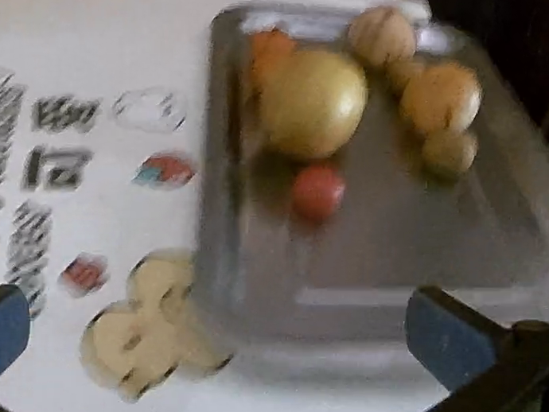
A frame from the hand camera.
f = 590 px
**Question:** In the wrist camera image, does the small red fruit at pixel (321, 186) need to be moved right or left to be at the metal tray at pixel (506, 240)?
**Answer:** Right.

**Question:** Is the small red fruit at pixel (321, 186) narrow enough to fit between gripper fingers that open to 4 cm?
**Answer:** Yes.

